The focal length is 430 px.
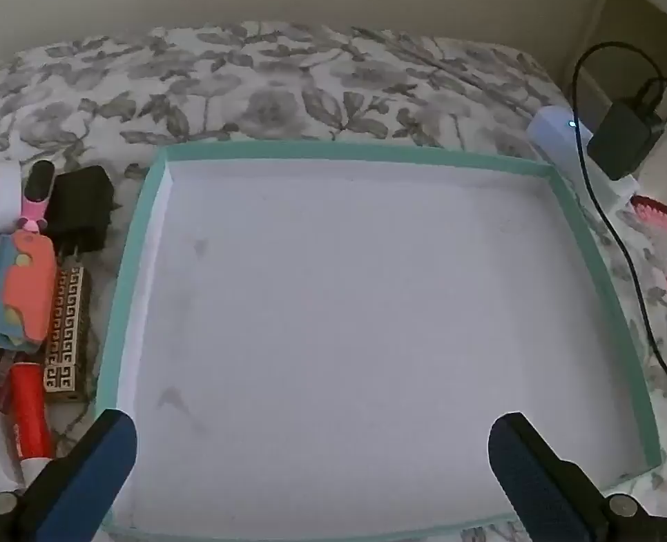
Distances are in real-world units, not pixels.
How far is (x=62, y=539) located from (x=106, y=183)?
0.24 metres

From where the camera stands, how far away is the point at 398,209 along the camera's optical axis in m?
0.28

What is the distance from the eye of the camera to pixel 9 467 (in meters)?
0.15

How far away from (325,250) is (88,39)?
0.44m

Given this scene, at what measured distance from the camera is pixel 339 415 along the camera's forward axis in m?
0.20

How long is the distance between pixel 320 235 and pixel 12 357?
201 millimetres

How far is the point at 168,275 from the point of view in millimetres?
236

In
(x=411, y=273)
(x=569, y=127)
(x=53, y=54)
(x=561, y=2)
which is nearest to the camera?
(x=411, y=273)

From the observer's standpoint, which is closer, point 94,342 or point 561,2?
point 94,342

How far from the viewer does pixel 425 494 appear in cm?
18.3

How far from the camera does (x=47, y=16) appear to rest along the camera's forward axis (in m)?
0.40

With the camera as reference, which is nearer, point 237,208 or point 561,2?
point 237,208

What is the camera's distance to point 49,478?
6.5 centimetres

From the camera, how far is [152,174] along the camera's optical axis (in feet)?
0.80

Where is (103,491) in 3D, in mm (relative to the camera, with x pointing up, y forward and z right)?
(-50, 77, -52)

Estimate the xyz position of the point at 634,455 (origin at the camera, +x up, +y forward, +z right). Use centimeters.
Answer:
(-10.8, 19.1, 18.4)

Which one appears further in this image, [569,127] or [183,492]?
[569,127]

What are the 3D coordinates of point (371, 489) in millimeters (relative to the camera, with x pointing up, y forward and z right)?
(-103, 183, 19)

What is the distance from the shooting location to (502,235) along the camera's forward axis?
0.28 meters

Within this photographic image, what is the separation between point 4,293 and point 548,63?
69.6 centimetres

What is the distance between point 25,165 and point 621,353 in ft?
1.52

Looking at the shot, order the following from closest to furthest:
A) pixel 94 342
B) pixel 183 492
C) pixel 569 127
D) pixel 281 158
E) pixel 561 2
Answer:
pixel 183 492 → pixel 94 342 → pixel 281 158 → pixel 569 127 → pixel 561 2

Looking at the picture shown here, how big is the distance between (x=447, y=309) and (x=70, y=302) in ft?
0.72
